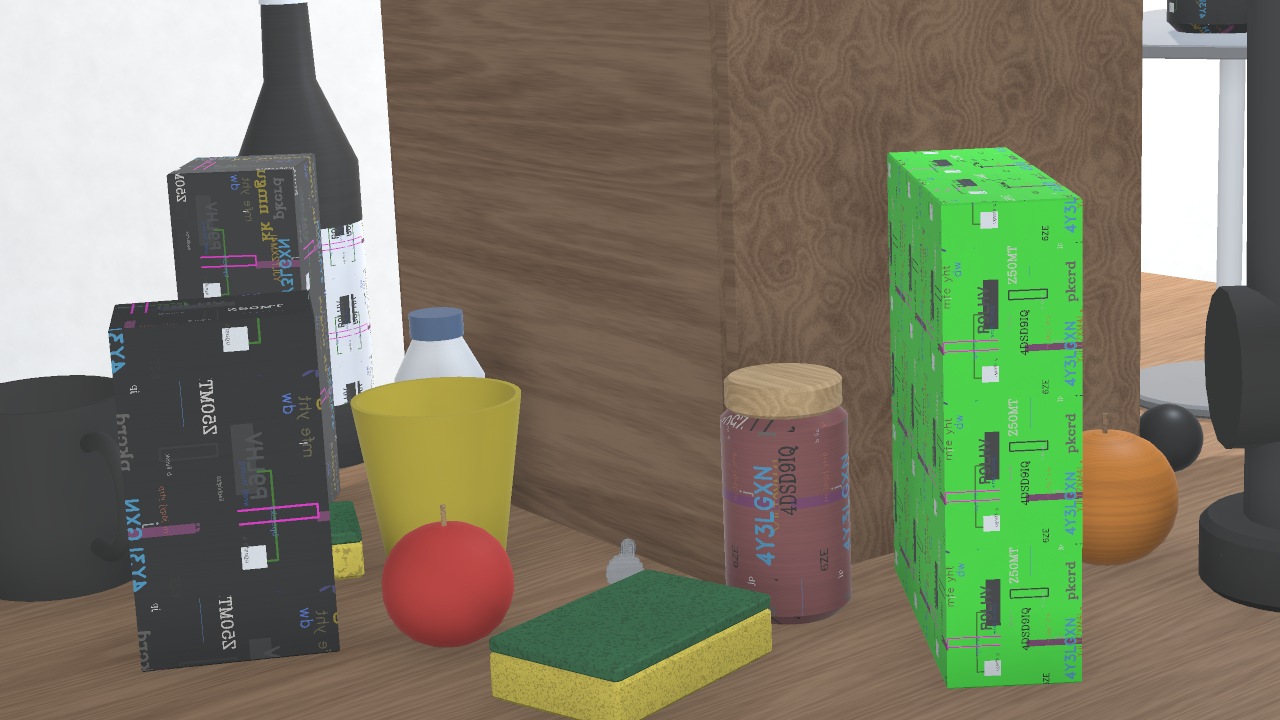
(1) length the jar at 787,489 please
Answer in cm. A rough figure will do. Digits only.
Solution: 12
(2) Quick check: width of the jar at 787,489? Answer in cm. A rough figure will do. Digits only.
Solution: 6
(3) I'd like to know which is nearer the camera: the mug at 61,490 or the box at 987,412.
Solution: box
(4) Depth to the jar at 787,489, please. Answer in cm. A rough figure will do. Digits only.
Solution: 103
